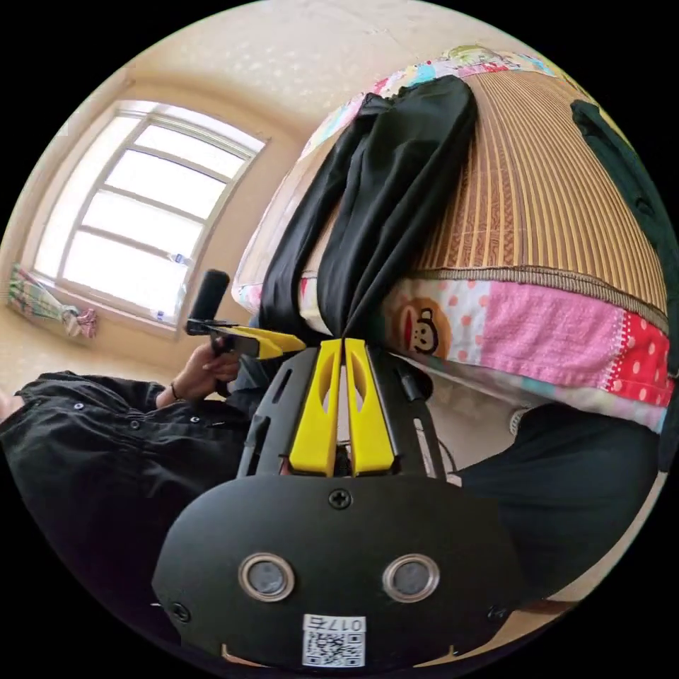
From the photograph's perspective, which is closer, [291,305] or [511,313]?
[511,313]

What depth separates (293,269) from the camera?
0.39 m

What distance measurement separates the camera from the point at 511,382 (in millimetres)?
143

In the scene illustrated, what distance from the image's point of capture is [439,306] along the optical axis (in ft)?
0.60

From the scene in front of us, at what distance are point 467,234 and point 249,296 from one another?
2.472ft

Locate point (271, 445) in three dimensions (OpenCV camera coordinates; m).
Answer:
(-0.024, 0.035, 0.062)

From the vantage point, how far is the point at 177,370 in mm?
1375

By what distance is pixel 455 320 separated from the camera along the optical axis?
171 mm

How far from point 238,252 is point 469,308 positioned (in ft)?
5.70

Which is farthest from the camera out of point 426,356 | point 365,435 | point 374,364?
point 426,356

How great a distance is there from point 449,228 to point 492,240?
5.7cm

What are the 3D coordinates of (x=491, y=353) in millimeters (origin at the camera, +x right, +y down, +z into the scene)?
(137, 6, 149)

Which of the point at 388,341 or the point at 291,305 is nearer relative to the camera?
the point at 388,341

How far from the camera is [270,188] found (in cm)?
136.0

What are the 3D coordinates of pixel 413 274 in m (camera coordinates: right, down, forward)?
(0.084, -0.081, 0.207)

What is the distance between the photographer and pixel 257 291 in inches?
25.62

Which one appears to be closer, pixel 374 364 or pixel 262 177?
pixel 374 364

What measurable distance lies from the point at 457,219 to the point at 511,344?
0.15m

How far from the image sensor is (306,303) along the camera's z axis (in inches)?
14.97

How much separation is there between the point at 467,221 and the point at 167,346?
193.5cm

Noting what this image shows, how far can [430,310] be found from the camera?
19.3cm

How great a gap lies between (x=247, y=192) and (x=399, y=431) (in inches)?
78.18

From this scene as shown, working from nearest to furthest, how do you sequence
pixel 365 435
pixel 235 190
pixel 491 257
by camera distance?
pixel 365 435, pixel 491 257, pixel 235 190
